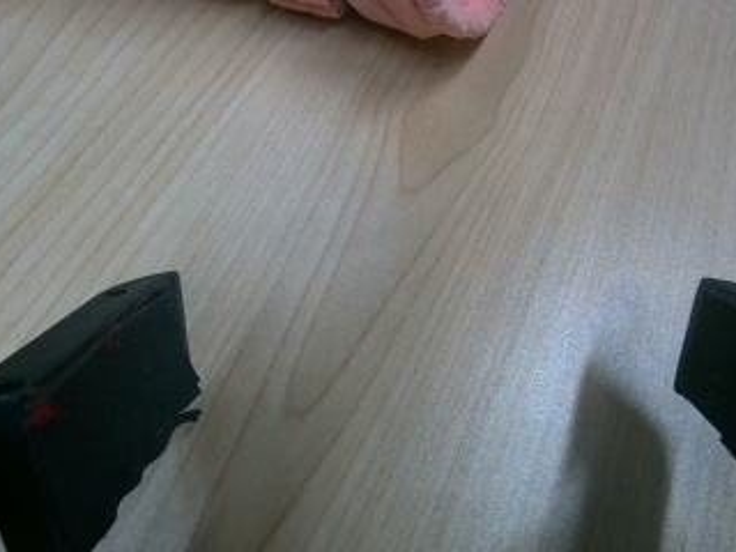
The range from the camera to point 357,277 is 11 cm.
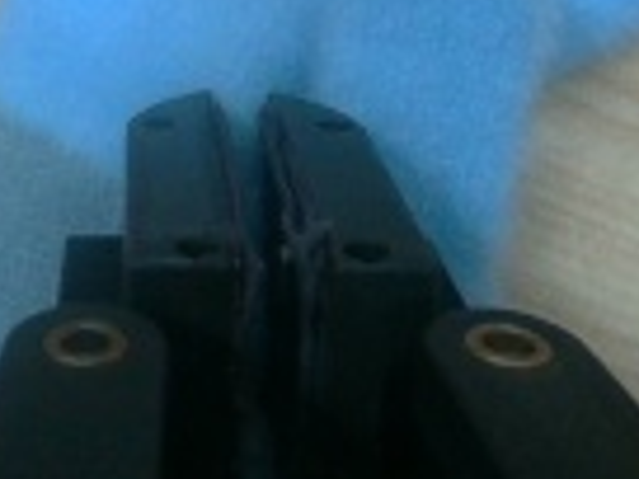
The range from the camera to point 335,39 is 10 cm.
